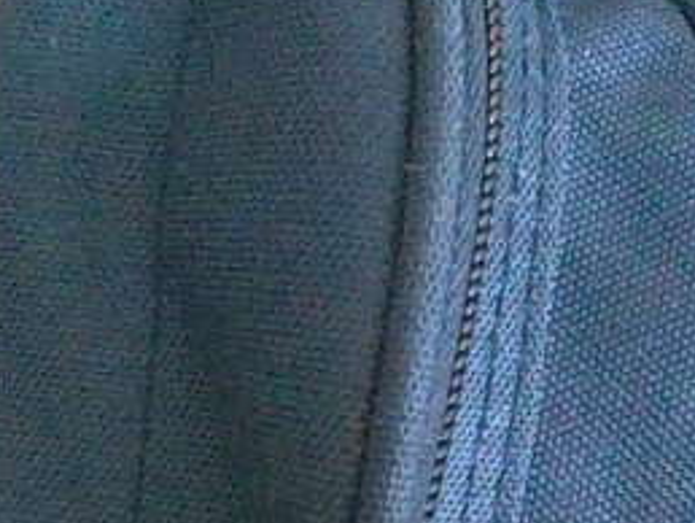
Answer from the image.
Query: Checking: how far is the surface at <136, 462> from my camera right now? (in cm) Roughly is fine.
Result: 11 cm.
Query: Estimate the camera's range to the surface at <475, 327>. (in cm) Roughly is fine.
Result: 9 cm.
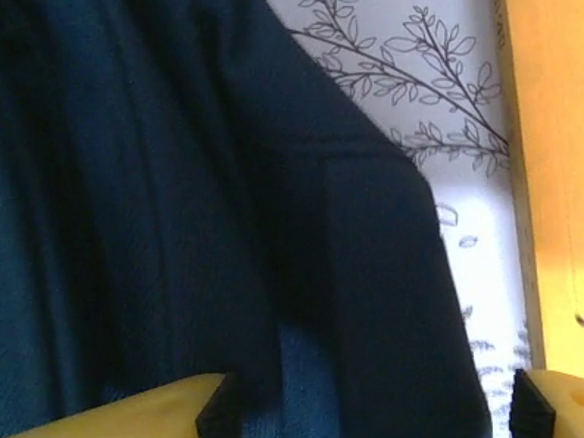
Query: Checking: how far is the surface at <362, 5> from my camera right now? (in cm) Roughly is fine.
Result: 13 cm.
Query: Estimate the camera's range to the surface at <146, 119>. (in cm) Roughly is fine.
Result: 9 cm.
